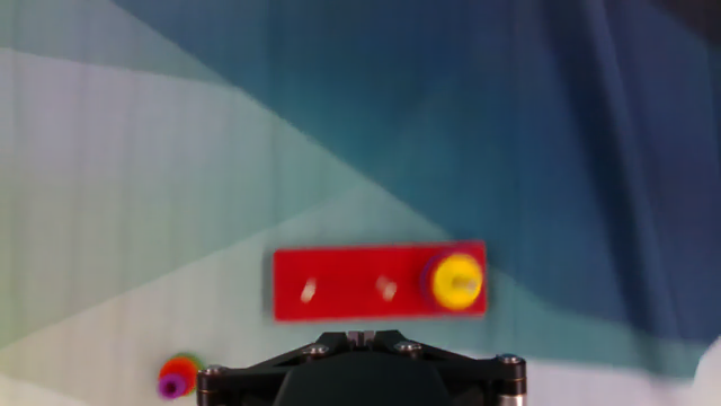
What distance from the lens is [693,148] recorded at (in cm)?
46.5

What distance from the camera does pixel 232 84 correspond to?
0.43 metres

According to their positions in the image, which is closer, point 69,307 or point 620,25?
point 69,307

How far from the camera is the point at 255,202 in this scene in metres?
0.43

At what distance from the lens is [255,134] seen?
43.4 centimetres

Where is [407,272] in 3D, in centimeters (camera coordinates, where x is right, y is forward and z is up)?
(3.6, 43.2, -5.3)

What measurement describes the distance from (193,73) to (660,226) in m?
0.43

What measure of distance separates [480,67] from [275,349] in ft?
0.99

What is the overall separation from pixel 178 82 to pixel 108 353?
0.760 ft

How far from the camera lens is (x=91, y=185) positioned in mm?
423

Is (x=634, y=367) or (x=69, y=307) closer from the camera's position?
(x=69, y=307)

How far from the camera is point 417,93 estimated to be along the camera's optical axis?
44.6 centimetres

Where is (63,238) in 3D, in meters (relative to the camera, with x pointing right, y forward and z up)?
(-0.248, 0.420, -0.023)

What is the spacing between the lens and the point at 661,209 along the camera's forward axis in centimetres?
46.1

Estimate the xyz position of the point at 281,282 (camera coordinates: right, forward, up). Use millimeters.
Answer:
(-70, 424, -60)

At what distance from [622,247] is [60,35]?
51.7cm

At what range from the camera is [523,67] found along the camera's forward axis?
0.45 m

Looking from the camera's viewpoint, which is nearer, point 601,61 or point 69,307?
point 69,307

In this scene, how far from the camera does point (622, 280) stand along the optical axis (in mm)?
457

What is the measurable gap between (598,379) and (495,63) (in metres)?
0.29

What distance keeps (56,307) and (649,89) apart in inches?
21.50
